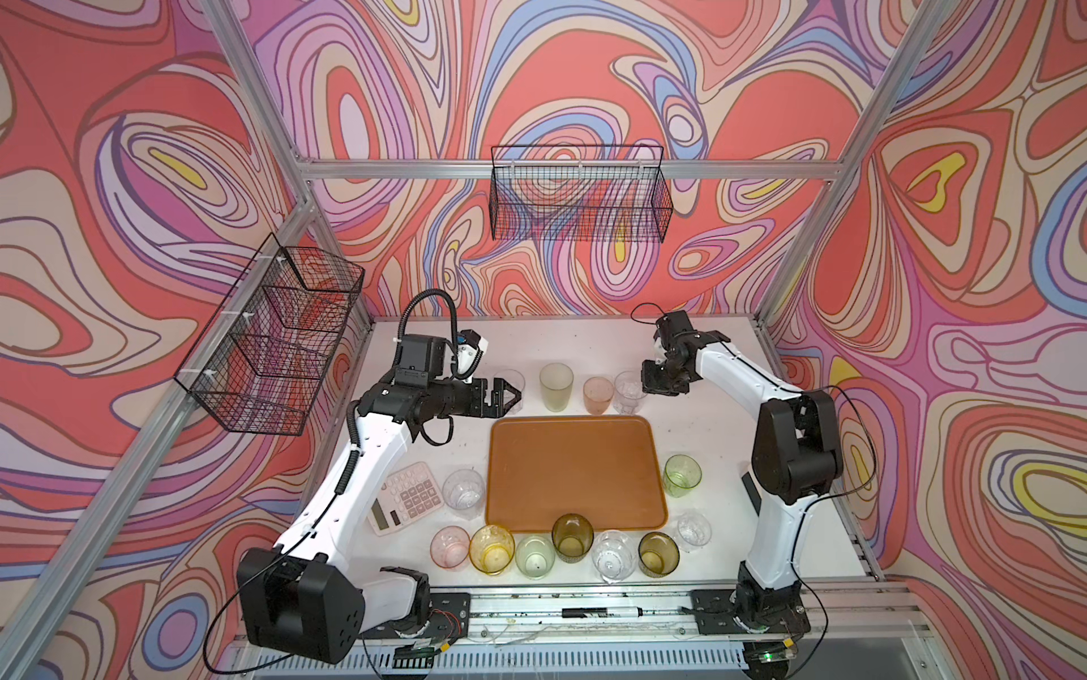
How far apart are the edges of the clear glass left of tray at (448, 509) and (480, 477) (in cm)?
9.7
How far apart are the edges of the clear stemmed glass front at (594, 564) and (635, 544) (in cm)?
10.3
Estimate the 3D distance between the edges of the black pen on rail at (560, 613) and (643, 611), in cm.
14.9
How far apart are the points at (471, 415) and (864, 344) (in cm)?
81.8
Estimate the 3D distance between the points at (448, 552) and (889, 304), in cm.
99.0
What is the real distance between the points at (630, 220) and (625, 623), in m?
0.878
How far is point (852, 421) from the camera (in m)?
0.911
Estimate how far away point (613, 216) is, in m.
1.037
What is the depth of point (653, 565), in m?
0.810
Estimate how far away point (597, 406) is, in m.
1.016
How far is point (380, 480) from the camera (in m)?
0.498
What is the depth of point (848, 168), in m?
0.895
